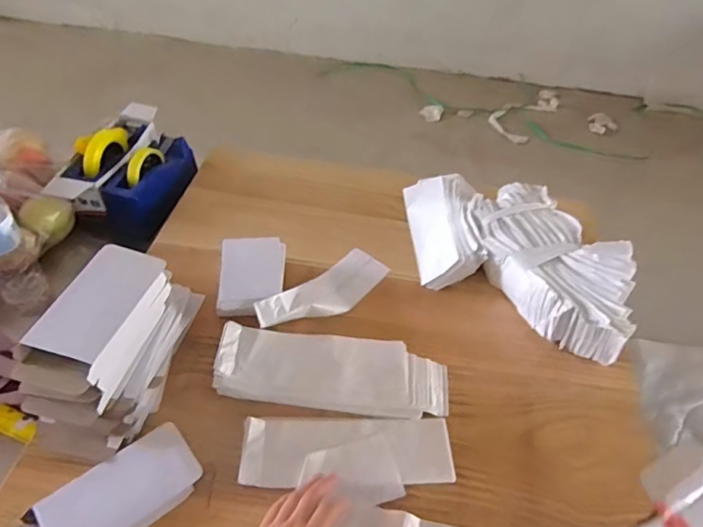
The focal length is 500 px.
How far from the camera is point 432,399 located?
0.66 m

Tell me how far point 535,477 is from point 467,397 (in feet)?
0.41

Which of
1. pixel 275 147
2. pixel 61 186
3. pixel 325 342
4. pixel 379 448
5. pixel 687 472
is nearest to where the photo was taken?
pixel 687 472

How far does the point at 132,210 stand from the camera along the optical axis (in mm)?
917

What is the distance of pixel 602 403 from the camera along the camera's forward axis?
26.03 inches

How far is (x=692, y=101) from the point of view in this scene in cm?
229.3

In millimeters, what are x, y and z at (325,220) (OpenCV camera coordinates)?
(-46, -76, 886)

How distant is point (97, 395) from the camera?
1.822 ft

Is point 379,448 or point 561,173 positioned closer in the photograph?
point 379,448

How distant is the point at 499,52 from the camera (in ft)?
7.93

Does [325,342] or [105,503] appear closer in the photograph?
[105,503]

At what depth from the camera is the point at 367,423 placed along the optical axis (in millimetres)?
647

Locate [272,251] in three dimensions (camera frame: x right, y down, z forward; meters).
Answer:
(-0.119, -0.018, 0.763)

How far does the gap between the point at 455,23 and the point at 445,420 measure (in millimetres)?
2315

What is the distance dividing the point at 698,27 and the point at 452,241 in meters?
2.11

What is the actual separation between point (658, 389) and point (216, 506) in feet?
3.88

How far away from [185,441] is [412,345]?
33.0 centimetres

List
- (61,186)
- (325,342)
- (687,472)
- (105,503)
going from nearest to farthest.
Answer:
(687,472) < (105,503) < (325,342) < (61,186)

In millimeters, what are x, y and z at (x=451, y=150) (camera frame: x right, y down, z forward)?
(400, -451, 1962)

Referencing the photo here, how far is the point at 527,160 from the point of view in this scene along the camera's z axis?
1.98m

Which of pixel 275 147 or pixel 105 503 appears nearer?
pixel 105 503

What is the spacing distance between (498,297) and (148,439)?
0.55 metres

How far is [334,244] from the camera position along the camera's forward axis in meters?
0.88
